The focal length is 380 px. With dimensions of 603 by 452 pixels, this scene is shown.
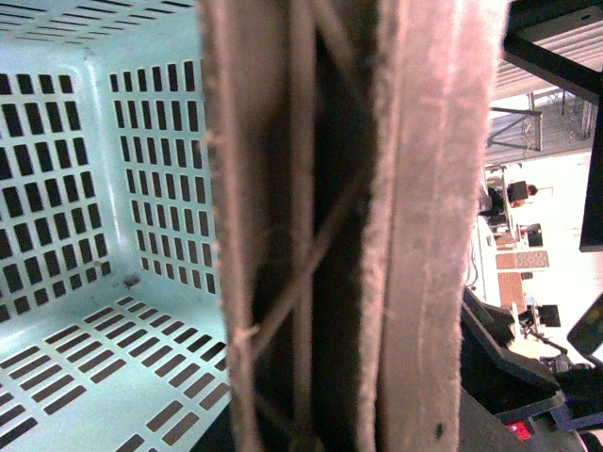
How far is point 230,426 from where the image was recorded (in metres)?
0.058

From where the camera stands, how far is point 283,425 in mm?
58

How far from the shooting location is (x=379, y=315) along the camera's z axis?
53 mm

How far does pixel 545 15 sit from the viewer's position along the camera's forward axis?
1.888 feet

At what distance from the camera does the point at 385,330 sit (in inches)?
2.13

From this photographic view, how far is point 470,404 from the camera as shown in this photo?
2.45 inches

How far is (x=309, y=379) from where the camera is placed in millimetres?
59

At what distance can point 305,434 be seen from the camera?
60 millimetres

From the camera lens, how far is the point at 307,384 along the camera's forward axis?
5.9 centimetres
